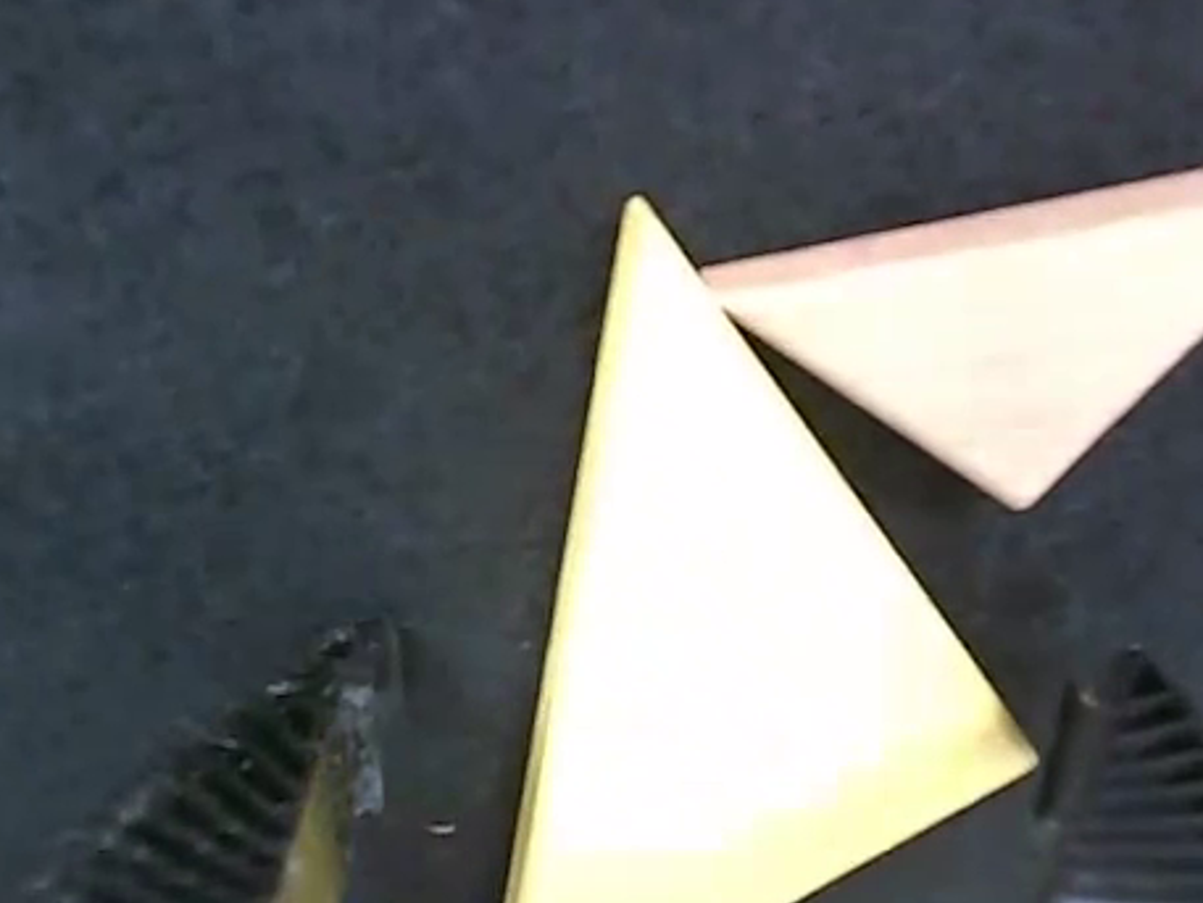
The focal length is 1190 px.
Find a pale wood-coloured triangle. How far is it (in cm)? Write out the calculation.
Position in the image: (1009, 327)
Opposite edges: (1023, 203), (1074, 462)
Size in the image = sqrt((1074 - 1023)^2 + (462 - 203)^2) = 264 px
Physical size: about 2.2 cm
Depth = focal length * physical size / size in the image = 1190 * 2.2 / 264 = 9.9 cm
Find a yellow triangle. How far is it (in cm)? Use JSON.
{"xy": [719, 672], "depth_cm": 11.3}
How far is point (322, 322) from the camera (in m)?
0.100
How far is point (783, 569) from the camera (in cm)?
10.9
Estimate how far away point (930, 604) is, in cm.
12.0
